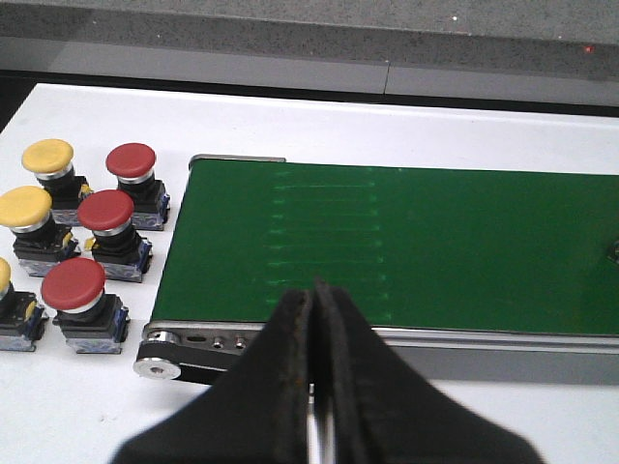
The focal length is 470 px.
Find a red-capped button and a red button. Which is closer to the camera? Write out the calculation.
Red-capped button: at (130, 159), depth: about 37.4 cm
Red button: at (73, 282), depth: about 29.9 cm
Compare the depths: 29.9 < 37.4
Closer: red button
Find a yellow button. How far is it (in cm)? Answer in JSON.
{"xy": [45, 157], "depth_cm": 37.1}
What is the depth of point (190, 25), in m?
0.502
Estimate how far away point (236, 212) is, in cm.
35.3
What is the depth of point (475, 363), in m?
0.351
